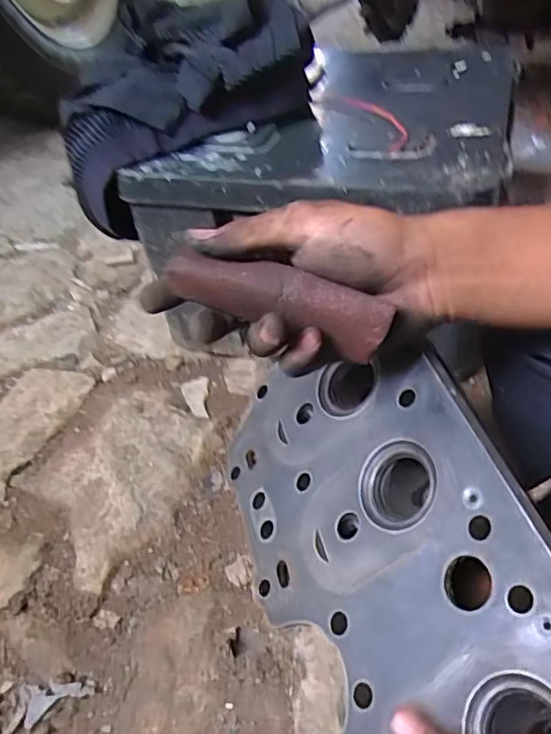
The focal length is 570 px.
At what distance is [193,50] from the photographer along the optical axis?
0.544 meters

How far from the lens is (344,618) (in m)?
0.314

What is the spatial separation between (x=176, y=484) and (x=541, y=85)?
1.103 m

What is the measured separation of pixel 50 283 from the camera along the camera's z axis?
2.817 feet

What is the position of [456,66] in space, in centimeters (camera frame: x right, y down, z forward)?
(21.4, -35.5, 64.9)

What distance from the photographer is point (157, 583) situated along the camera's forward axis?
475mm

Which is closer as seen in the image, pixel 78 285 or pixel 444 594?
pixel 444 594

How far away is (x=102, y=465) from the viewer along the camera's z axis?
0.573 m

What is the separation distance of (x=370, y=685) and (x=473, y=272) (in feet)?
0.713

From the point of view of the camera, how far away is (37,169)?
1.210 meters

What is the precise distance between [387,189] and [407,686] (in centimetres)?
35.6

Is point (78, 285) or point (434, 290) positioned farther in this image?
point (78, 285)

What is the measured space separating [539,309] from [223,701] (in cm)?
31.9

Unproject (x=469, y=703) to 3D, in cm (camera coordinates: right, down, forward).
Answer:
(8.7, 15.0, 25.4)

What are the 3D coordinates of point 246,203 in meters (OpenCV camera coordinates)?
(-0.025, -0.148, 0.514)

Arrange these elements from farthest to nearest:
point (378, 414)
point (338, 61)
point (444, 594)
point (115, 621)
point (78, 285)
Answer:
point (78, 285) → point (338, 61) → point (115, 621) → point (378, 414) → point (444, 594)

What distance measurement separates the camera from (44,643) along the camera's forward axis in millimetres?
445

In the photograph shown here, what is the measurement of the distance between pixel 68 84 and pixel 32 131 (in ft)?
0.525

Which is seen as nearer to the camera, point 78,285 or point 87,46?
point 78,285

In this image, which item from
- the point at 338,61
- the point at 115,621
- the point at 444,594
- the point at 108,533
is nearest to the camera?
the point at 444,594

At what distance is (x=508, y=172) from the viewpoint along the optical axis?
47.0 cm

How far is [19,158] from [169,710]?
4.079 ft

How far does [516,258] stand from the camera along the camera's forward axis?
290 millimetres
